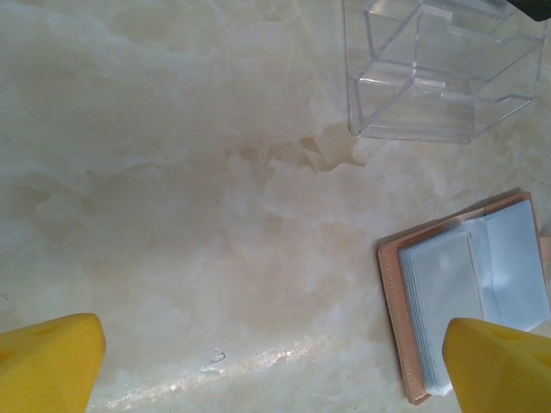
[INFO] est. distance the surface at (149, 36) to the surface at (282, 158): 8.6 cm.
[INFO] the surface at (282, 158) distance from lens: 18.4 cm.
[INFO] relative depth the surface at (447, 240) wrt the surface at (18, 222): 9.0 cm.
[INFO] distance camera to the surface at (175, 211): 15.9 cm.
[INFO] depth offset the surface at (458, 265) relative to the surface at (149, 36): 7.0 cm.
[INFO] lens-to-surface at (128, 154) distance: 15.1 cm.
